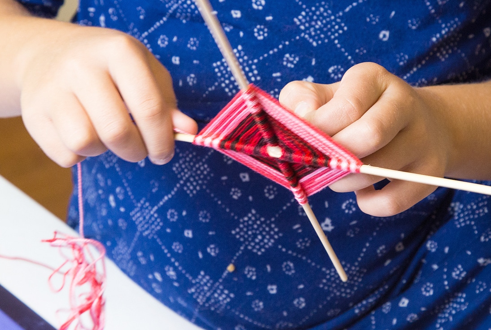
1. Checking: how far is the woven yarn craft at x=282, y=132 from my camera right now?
32.4 cm.
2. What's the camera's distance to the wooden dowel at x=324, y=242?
34.5 cm.
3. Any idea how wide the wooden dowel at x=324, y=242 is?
0.3 cm.
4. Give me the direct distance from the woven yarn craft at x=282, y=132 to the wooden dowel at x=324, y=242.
6.4 cm.
